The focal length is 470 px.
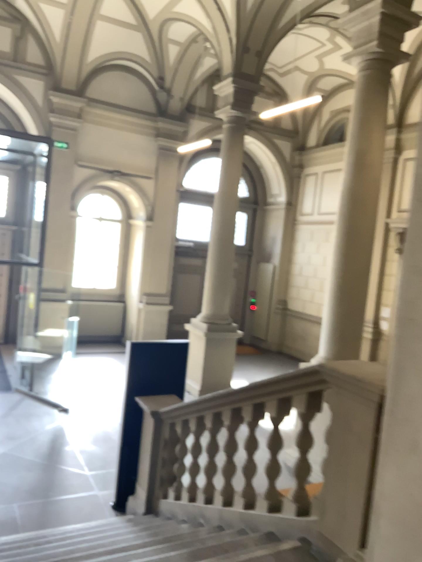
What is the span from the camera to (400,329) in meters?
1.79

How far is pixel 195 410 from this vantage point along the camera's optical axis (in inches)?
156

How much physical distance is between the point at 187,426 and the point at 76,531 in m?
1.17

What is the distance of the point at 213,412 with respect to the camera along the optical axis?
12.2 feet

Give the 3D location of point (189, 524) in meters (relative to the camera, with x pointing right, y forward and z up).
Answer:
(-0.15, 3.45, -1.82)

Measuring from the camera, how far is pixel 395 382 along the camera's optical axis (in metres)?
1.82

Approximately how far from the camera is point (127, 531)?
11.7ft

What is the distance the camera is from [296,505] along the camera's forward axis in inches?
112

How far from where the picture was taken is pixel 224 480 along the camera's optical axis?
11.9 feet

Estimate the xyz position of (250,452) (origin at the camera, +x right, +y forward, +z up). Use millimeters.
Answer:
(289, 3391, -1269)

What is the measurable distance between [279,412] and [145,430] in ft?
6.83

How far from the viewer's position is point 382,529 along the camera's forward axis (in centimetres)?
184

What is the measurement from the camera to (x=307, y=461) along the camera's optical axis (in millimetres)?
2766

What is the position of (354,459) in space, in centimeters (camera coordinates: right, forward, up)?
(71, 233, -90)
